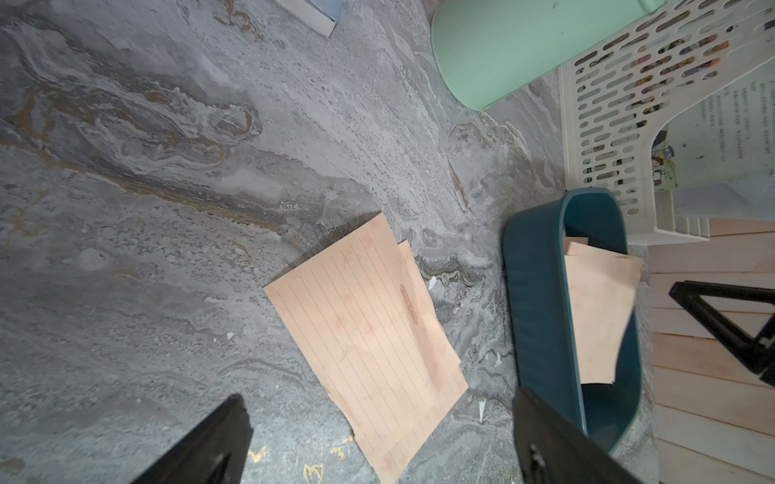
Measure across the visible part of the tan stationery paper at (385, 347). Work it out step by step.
Physical size ≈ 16.8 cm
Edges: (325, 249), (434, 427)
Apparent size = √((434 - 325)² + (427 - 249)²) = 209 px
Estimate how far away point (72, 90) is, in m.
0.128
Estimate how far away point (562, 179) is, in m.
0.378
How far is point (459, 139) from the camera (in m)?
0.271
